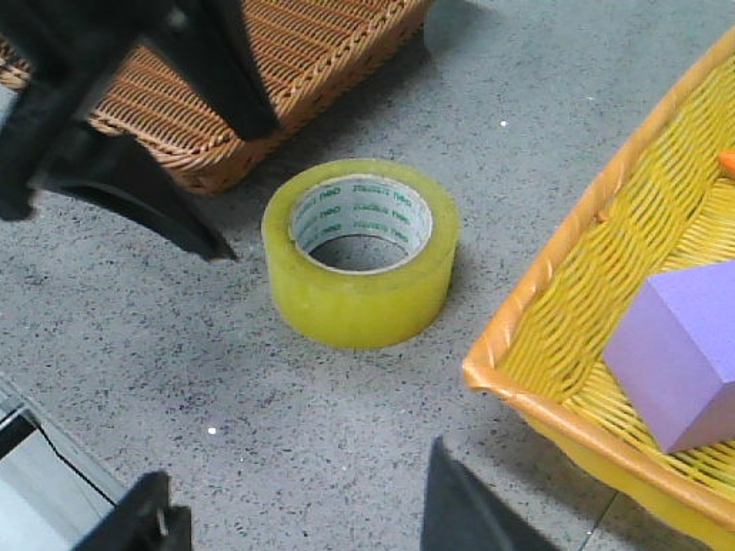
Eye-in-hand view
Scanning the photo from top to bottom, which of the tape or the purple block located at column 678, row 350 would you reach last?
the purple block
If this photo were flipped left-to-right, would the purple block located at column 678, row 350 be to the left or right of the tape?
left
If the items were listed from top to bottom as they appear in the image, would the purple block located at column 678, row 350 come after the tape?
yes
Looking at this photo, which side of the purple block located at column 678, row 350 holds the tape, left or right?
left
